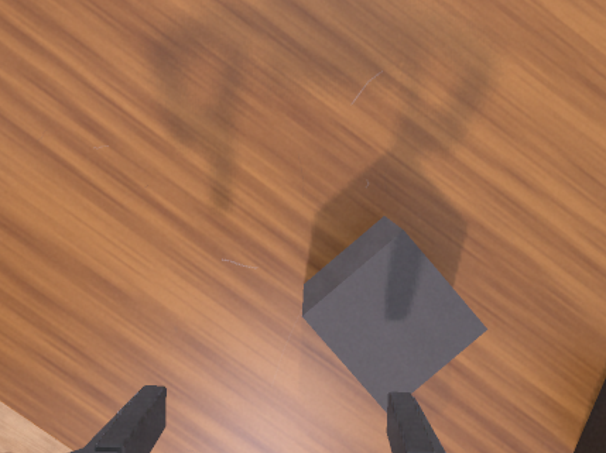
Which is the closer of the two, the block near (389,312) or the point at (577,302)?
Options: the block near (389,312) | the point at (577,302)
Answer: the block near (389,312)
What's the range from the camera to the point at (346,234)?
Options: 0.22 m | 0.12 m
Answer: 0.22 m
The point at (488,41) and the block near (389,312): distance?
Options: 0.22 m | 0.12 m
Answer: 0.12 m
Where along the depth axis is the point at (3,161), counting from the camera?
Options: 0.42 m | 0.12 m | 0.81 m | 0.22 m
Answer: 0.22 m
